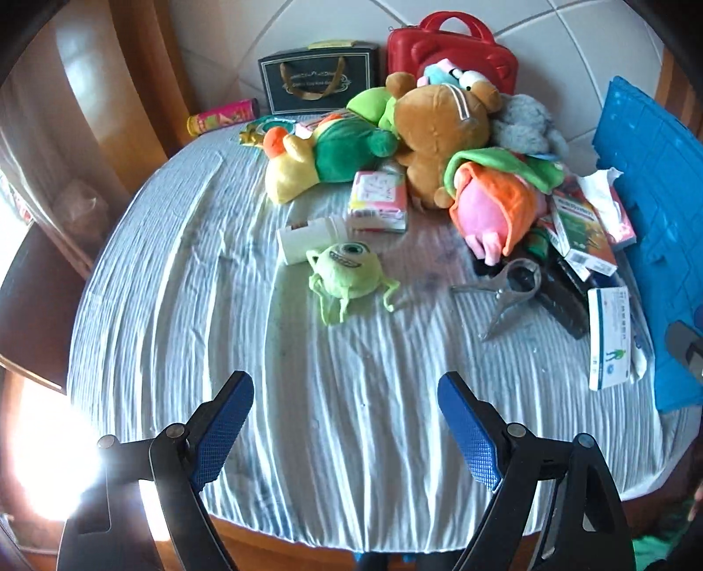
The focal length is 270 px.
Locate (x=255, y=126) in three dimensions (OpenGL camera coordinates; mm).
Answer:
(-196, 372, -471)

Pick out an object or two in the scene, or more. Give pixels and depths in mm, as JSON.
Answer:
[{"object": "brown teddy bear", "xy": [440, 128], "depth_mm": 255}, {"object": "pink tube", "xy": [220, 119], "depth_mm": 558}, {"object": "wrinkled white sheet", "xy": [308, 395], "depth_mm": 247}, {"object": "small green one-eyed plush", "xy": [347, 268], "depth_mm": 254}, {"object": "dark gift box", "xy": [319, 75], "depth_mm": 468}]

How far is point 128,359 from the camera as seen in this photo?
0.894ft

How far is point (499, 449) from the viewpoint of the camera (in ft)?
0.206

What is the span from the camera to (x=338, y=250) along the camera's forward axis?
0.269 m

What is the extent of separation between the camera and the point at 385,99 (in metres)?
0.403

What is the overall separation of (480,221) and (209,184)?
46.8cm

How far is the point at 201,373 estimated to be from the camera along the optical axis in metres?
0.262

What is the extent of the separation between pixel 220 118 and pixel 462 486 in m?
0.881

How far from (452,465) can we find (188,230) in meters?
0.475

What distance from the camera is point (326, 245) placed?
0.294 meters

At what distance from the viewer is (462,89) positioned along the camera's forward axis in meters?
0.230

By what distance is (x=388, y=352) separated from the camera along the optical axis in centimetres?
26.4

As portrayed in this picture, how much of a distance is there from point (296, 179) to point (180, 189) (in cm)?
29.7

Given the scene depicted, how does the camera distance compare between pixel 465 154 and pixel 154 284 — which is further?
pixel 154 284

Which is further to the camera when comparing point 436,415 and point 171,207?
point 171,207

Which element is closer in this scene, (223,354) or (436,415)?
(436,415)

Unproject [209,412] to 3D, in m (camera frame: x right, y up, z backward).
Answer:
(-0.047, -0.039, -0.078)
